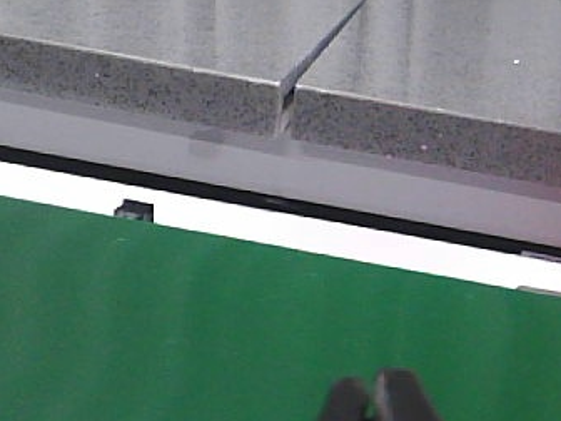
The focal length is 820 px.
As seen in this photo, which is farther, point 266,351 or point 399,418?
point 266,351

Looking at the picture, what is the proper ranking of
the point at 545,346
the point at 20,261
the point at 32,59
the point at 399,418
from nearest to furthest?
the point at 399,418
the point at 545,346
the point at 20,261
the point at 32,59

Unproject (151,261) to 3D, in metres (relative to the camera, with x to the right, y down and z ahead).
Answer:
(-0.057, 0.023, 0.372)

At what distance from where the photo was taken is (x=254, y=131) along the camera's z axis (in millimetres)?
553

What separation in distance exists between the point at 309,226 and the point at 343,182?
3.8 cm

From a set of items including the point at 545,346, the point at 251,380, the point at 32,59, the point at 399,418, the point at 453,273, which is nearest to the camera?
the point at 399,418

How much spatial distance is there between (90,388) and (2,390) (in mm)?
28

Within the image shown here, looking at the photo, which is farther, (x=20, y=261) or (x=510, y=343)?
(x=20, y=261)

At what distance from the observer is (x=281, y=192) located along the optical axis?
0.59 meters

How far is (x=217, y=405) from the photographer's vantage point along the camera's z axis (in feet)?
0.95

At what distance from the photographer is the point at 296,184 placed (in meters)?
0.58

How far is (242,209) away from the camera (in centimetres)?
58.4

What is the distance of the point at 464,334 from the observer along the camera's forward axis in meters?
0.34

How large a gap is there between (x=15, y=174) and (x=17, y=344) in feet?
1.03

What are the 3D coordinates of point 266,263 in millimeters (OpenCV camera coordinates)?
(-6, 24, 378)

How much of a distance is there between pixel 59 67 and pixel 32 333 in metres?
0.29

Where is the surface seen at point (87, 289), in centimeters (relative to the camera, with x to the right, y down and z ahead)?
(-7.8, 3.3, 34.8)

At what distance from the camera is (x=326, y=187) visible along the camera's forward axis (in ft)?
1.89

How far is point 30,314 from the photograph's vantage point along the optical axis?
0.33m

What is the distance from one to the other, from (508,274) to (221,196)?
0.21m

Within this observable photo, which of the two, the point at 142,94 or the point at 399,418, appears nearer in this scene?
the point at 399,418

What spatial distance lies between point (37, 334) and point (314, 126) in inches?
10.60

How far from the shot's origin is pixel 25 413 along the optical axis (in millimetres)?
281
